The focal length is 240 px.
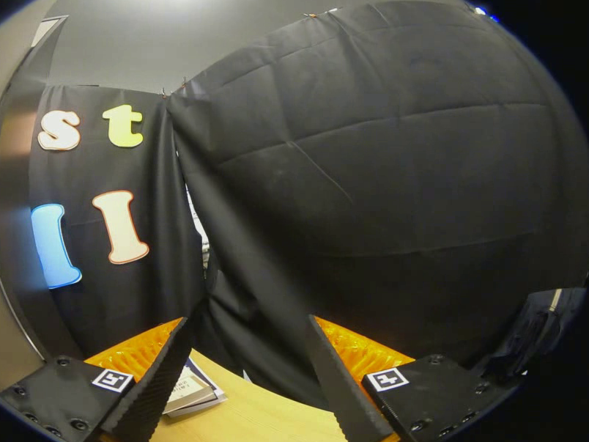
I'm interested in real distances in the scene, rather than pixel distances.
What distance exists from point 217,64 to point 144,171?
67.8 centimetres

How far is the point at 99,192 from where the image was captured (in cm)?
66.0

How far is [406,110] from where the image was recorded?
50.0 centimetres

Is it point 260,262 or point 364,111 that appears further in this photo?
point 260,262

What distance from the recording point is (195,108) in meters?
0.888

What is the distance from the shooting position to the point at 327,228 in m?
0.647

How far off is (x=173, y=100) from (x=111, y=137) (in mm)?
440

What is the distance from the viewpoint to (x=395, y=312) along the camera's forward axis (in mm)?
580

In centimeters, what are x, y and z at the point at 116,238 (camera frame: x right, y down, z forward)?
(-66.2, 7.6, 68.7)

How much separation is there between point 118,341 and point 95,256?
379 mm

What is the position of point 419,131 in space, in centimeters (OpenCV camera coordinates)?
(33.1, -25.2, 49.7)

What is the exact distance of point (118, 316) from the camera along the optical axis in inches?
23.60

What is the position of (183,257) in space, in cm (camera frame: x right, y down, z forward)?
(-47.1, 18.1, 90.2)

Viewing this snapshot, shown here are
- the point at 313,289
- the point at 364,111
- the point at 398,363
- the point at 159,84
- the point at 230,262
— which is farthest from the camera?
the point at 159,84

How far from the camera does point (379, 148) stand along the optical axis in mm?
550

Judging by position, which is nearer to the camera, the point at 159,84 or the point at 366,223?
the point at 366,223

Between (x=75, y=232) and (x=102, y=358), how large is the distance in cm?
82.3

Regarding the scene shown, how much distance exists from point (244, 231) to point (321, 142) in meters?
0.441

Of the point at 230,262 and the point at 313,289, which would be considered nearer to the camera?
the point at 313,289

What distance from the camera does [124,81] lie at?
975 mm

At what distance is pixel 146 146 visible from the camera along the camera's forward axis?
2.942 feet

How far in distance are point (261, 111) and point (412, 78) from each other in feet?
1.668

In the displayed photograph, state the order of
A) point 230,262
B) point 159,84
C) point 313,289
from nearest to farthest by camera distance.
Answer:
1. point 313,289
2. point 230,262
3. point 159,84
